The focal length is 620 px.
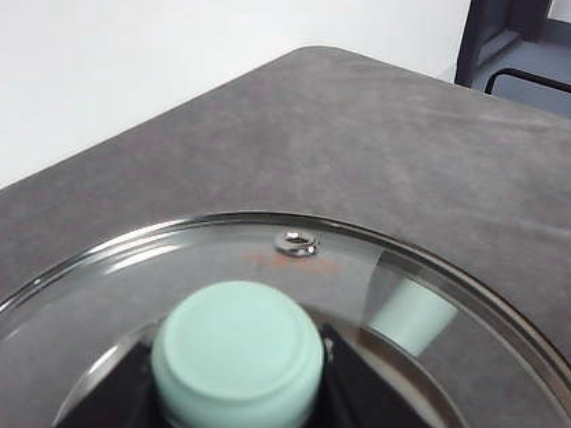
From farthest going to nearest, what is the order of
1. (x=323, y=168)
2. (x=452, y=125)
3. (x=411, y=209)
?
(x=452, y=125), (x=323, y=168), (x=411, y=209)

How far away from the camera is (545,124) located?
76.2cm

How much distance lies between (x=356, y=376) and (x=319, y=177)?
0.543 metres

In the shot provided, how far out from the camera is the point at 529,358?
16.4 cm

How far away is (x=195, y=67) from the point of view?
74.8 centimetres

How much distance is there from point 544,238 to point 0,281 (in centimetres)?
46.9

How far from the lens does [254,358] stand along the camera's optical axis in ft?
0.348

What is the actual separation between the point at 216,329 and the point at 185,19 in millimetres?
646

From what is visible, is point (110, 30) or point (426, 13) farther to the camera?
point (426, 13)

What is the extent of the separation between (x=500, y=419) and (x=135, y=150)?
1.801ft

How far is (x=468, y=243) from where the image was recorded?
1.866 ft

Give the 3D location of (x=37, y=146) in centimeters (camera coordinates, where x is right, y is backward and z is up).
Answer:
(-24.5, -60.1, 6.7)

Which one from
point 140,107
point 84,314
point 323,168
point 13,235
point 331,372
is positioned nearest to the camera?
point 331,372

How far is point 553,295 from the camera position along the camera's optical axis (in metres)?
0.522

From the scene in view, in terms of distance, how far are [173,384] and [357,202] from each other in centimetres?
51.4

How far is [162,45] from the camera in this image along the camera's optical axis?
686mm

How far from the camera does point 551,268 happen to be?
55.1 cm

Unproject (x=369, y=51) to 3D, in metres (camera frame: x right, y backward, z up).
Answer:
(0.148, -1.108, 0.287)

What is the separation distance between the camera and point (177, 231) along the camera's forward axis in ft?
0.620

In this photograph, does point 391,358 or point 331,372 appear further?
point 391,358

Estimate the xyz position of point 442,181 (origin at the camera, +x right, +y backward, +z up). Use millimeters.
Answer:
(158, -646, 33)

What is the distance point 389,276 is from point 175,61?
0.587 metres

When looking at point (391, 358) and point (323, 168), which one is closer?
point (391, 358)
